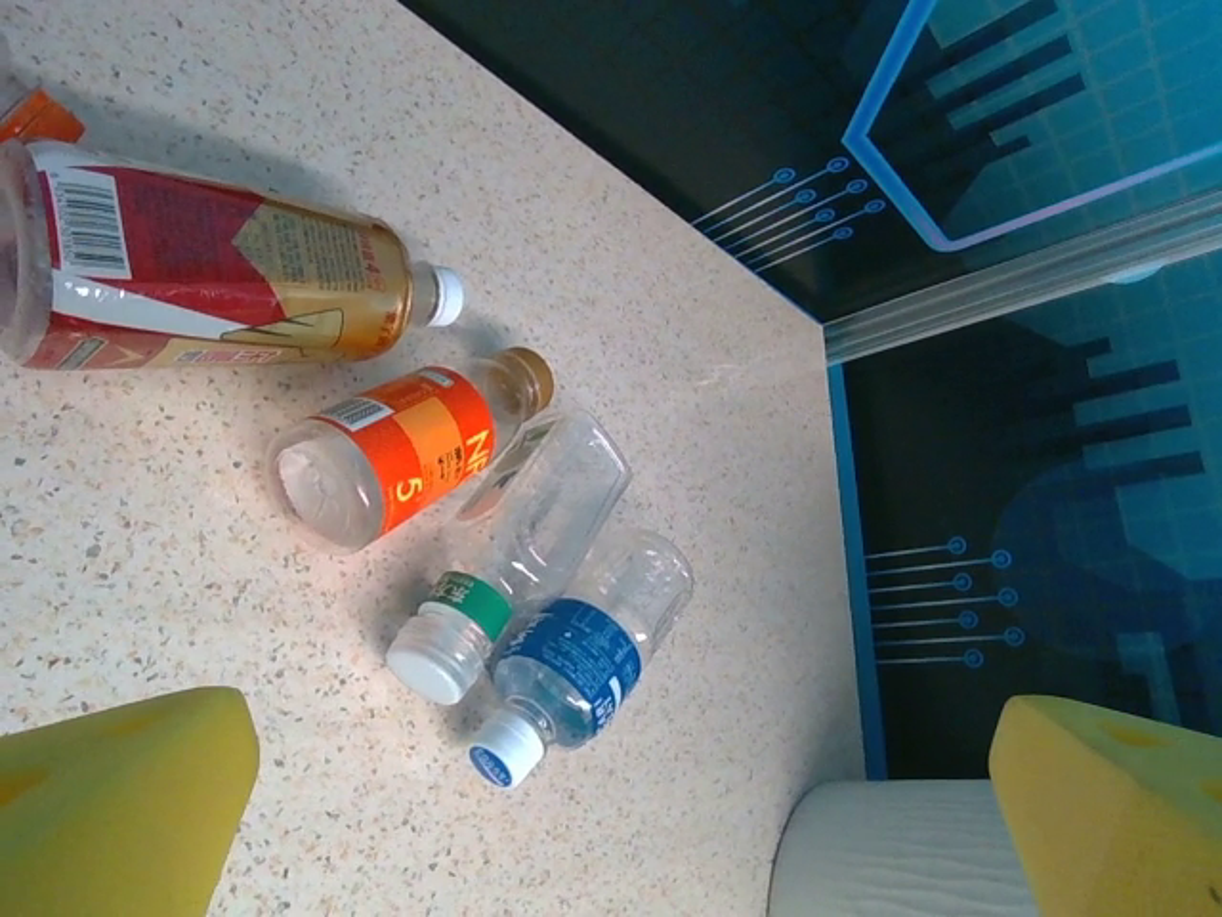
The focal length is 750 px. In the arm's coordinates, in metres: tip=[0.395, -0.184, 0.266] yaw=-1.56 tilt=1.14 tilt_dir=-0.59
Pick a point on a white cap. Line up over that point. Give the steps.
White cap: at (447, 297)
Spot straight below the gripper: (40, 736)
Offset right in the image ≈ 0.106 m
Offset up in the image ≈ 0.203 m
Image right, in the arm's axes = (cos(yaw), sin(yaw)) = (cos(-1.56), sin(-1.56)) = (0.011, -1.000)
Image up, in the arm's axes = (-sin(yaw), cos(yaw)) = (1.000, 0.011)
Move = offset right × image right + offset up × image up = 0.106 × (0.011, -1.000) + 0.203 × (1.000, 0.011) = (0.204, -0.104) m
Target = tip + move = (0.395, -0.184) + (0.204, -0.104) = (0.599, -0.288) m
Distance to move = √(0.204² + (-0.104)²) = 0.229 m
Lined up already (within 0.02 m)? 0.229 ≥ 0.02, so no
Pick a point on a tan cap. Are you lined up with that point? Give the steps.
Tan cap: at (537, 373)
Spot straight below the gripper: (40, 736)
Offset right in the image ≈ 0.169 m
Offset up in the image ≈ 0.186 m
Image right, in the arm's axes = (cos(yaw), sin(yaw)) = (cos(-1.56), sin(-1.56)) = (0.011, -1.000)
Image up, in the arm's axes = (-sin(yaw), cos(yaw)) = (1.000, 0.011)
Move = offset right × image right + offset up × image up = 0.169 × (0.011, -1.000) + 0.186 × (1.000, 0.011) = (0.188, -0.167) m
Target = tip + move = (0.395, -0.184) + (0.188, -0.167) = (0.583, -0.351) m
Distance to move = √(0.188² + (-0.167)²) = 0.251 m
Lined up (within 0.02 m)? 0.251 ≥ 0.02, so no
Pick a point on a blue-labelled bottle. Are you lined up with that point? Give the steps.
Blue-labelled bottle: at (583, 660)
Spot straight below the gripper: (40, 736)
Offset right in the image ≈ 0.198 m
Offset up in the image ≈ 0.039 m
Image right, in the arm's axes = (cos(yaw), sin(yaw)) = (cos(-1.56), sin(-1.56)) = (0.011, -1.000)
Image up, in the arm's axes = (-sin(yaw), cos(yaw)) = (1.000, 0.011)
Move = offset right × image right + offset up × image up = 0.198 × (0.011, -1.000) + 0.039 × (1.000, 0.011) = (0.041, -0.198) m
Target = tip + move = (0.395, -0.184) + (0.041, -0.198) = (0.436, -0.382) m
Distance to move = √(0.041² + (-0.198)²) = 0.202 m
Lined up (within 0.02 m)? 0.202 ≥ 0.02, so no
